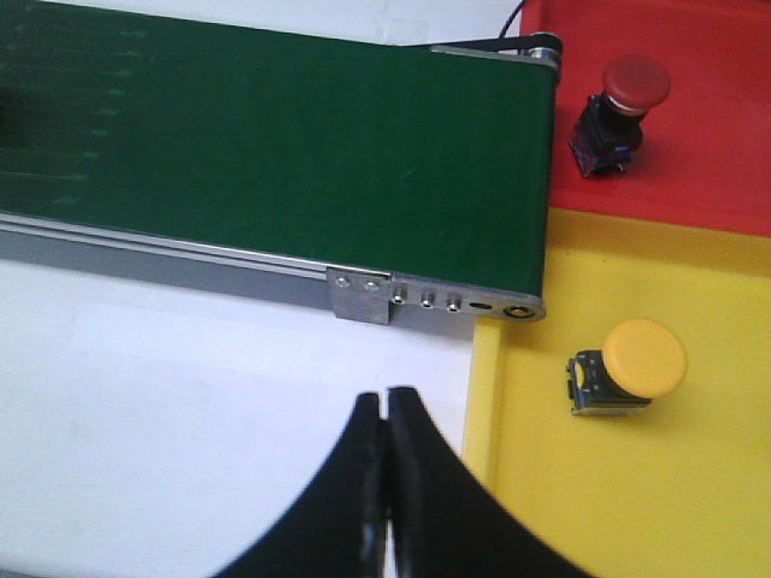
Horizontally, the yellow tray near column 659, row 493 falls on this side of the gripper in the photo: right
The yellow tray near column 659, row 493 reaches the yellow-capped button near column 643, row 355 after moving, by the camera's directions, 29 mm to the left, 81 mm up and 49 mm back.
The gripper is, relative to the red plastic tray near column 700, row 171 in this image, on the left.
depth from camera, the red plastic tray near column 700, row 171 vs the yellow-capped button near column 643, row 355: farther
